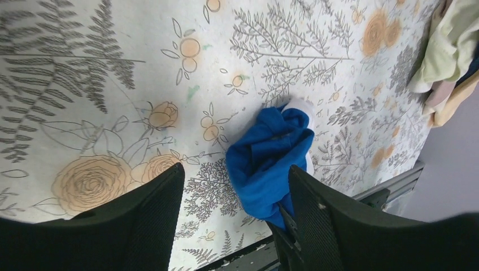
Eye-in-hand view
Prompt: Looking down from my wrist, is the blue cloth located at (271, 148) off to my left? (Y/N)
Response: N

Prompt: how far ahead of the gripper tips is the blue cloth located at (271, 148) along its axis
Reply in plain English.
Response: It's 3.0 centimeters.

